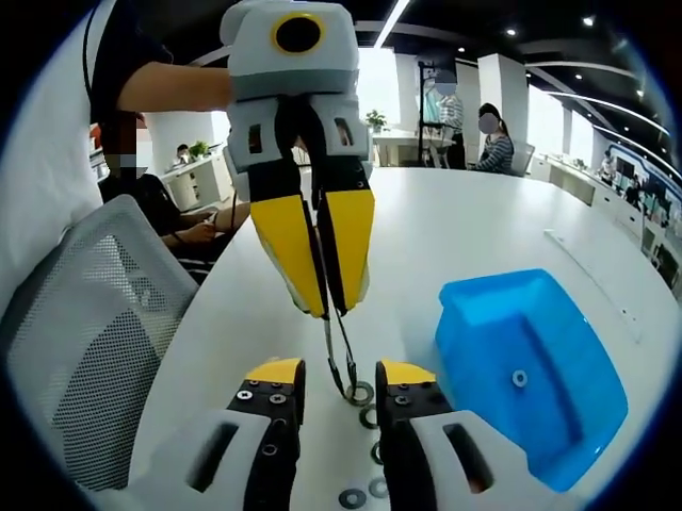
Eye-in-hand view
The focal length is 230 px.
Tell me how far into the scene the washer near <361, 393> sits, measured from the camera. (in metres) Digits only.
0.136
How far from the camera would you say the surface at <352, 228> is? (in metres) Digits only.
0.086
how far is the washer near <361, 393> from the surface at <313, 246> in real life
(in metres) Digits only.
0.113
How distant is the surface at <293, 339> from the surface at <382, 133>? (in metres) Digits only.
2.843
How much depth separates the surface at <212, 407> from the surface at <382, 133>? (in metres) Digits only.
2.325
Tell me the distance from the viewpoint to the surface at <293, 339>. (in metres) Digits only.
0.179
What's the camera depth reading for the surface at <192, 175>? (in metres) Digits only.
2.755
